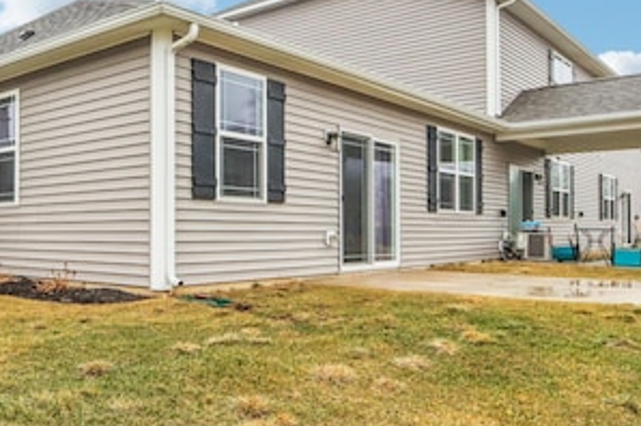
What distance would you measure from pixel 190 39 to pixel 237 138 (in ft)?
4.68

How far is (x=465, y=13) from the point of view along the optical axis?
532 inches

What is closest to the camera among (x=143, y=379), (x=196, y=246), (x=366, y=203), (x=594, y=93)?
(x=143, y=379)

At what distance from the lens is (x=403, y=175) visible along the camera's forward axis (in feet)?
34.4

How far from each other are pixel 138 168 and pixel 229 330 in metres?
2.59

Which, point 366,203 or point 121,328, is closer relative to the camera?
point 121,328

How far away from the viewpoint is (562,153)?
16.2 metres

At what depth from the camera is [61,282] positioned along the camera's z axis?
6.63m

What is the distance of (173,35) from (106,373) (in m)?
4.02

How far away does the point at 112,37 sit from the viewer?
21.1ft

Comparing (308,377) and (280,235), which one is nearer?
(308,377)

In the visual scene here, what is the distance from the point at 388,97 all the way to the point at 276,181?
2875 millimetres

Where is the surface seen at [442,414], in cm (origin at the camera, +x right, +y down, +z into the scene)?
(52, 90, 308)

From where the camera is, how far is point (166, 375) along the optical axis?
3.27 meters

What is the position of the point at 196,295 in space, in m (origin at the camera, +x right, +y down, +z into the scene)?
(-1.19, 0.79, 6.06)

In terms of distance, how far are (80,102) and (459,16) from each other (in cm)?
895

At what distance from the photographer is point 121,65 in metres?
6.58

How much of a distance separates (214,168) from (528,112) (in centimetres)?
826

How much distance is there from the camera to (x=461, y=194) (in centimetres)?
1225

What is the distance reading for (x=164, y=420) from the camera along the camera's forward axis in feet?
8.62

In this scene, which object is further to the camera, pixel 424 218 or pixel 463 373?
pixel 424 218

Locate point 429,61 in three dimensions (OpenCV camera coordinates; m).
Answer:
(2.11, -3.13, 13.91)

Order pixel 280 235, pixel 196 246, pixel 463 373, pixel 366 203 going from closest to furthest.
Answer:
pixel 463 373 → pixel 196 246 → pixel 280 235 → pixel 366 203
